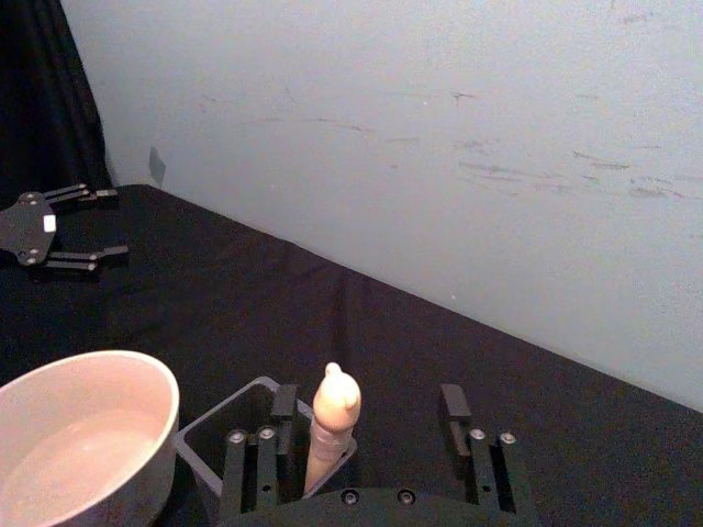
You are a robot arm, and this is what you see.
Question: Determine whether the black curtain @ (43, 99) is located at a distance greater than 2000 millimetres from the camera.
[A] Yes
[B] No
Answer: B

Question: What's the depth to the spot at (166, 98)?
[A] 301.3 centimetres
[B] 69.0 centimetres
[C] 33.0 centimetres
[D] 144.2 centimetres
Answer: B

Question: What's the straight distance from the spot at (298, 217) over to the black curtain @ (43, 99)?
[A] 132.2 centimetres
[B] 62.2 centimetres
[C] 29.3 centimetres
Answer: B

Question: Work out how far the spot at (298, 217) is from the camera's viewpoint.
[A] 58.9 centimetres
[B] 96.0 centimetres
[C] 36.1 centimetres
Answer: A

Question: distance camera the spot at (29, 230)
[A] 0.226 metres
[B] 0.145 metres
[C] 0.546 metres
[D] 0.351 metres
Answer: D

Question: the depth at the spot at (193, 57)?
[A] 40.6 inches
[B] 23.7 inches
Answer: B

